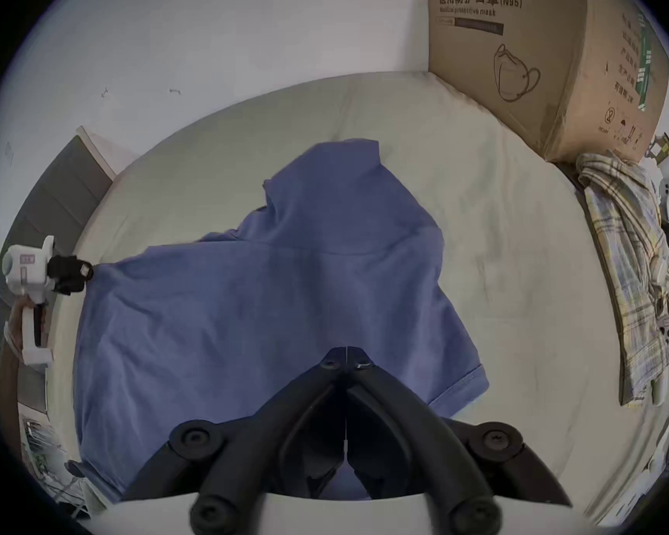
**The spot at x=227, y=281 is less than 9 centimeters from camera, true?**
No.

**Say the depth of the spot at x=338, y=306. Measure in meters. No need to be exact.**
0.17

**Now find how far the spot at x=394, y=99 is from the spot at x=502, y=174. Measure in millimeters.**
298

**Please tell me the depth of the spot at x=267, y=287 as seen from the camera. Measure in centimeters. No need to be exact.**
19

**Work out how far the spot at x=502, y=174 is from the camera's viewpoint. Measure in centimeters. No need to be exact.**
22

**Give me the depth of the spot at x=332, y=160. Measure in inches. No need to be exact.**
9

